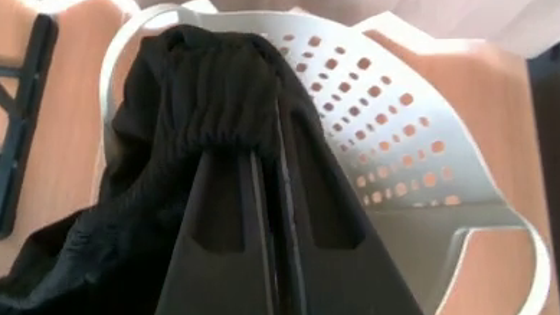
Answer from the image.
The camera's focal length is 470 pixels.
* **the surface at (102, 49) z-depth:** 85 centimeters
* **far object the surface at (398, 236) vs the surface at (493, 110):** the surface at (493, 110)
* **depth at the surface at (472, 169):** 56 centimeters
* **the surface at (6, 184) depth:** 72 centimeters
* **the surface at (41, 161)/the surface at (508, 151) farther from lens:** the surface at (508, 151)
